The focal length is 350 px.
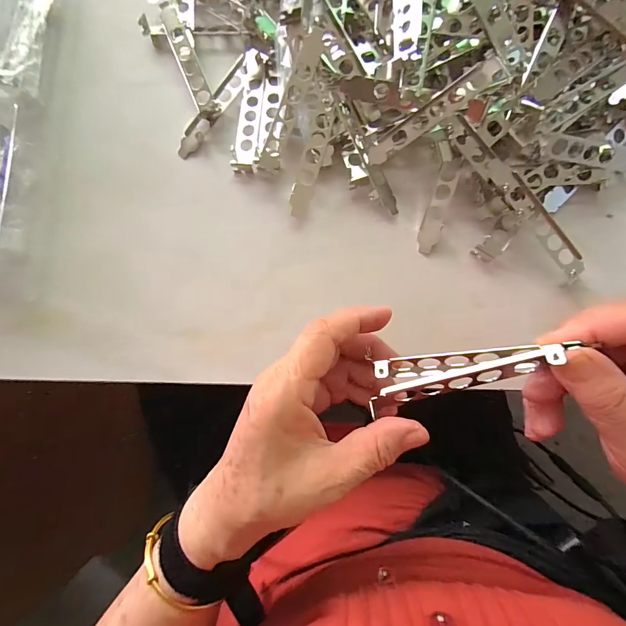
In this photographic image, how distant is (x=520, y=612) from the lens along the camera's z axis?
184 mm

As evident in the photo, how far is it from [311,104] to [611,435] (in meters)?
0.311

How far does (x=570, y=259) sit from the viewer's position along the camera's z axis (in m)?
0.287

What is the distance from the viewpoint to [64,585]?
0.596 meters

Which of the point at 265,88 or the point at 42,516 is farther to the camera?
the point at 42,516

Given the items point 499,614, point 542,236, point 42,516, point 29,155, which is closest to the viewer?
point 499,614

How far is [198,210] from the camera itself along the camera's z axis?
313 mm

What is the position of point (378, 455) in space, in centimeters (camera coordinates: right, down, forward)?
(3.5, 7.7, 18.8)

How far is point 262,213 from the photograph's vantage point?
1.020 ft

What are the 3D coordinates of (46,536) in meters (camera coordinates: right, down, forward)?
(-0.436, 0.364, 0.567)

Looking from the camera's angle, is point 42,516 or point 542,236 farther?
point 42,516

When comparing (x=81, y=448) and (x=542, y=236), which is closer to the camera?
(x=542, y=236)

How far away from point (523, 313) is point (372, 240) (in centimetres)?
14.1

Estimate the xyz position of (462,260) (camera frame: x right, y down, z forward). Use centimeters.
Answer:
(13.1, -4.6, 30.5)

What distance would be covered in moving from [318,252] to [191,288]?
0.375ft

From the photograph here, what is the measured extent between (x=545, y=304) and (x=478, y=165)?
129 mm

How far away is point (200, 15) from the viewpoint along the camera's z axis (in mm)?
331

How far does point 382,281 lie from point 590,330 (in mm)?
156

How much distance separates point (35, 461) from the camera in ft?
1.779

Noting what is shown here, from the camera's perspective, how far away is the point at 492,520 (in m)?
0.301

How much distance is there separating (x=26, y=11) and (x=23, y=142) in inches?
5.04

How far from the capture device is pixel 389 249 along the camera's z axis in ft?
1.007

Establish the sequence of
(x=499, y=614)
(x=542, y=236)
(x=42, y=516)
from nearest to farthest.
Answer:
(x=499, y=614) → (x=542, y=236) → (x=42, y=516)
